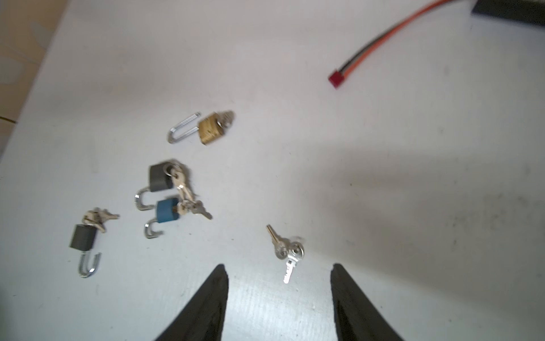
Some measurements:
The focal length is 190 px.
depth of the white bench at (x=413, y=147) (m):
0.160
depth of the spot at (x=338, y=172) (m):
0.175
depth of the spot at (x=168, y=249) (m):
0.220
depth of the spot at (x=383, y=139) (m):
0.169
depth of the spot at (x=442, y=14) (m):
0.175
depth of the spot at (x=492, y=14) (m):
0.159
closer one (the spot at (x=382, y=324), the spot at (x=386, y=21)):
spot at (x=382, y=324)
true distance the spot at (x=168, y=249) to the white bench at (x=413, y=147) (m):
0.269
